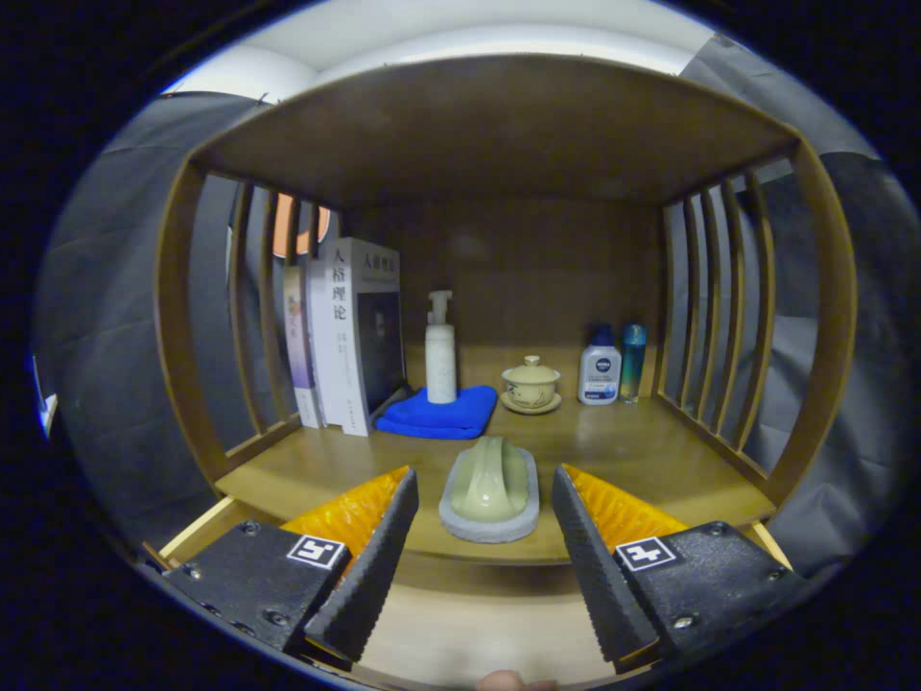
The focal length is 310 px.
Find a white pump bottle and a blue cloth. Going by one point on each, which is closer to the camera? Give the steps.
White pump bottle: pixel (439, 332), depth ≈ 44.1 cm
Blue cloth: pixel (413, 418), depth ≈ 36.2 cm
Compare the depths: 36.2 < 44.1
Answer: blue cloth
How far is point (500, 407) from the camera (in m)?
0.448
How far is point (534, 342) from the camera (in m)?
0.474
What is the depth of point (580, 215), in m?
0.423
